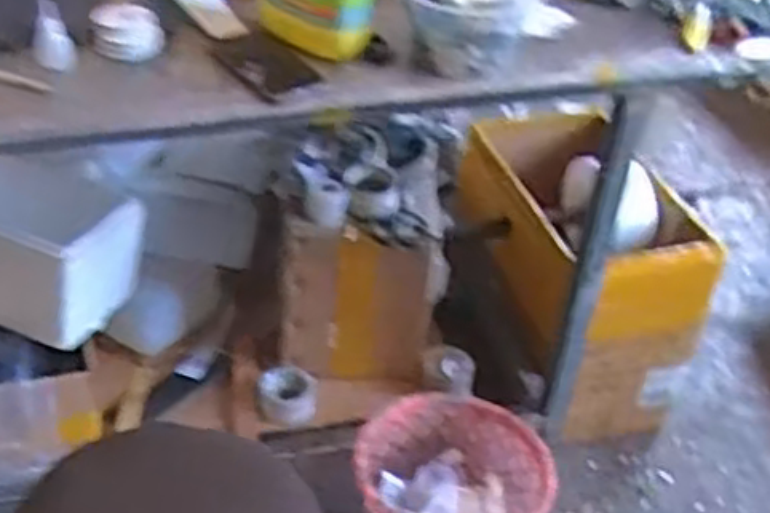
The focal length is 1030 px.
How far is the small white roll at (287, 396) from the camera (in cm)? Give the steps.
Edge pixels: (289, 364), (289, 428)
Actual size: about 10.7 cm
Apparent size = 428 - 364 = 64 px
Depth = focal length * actual size / apparent size = 1030 * 10.7 / 64 = 172.2 cm
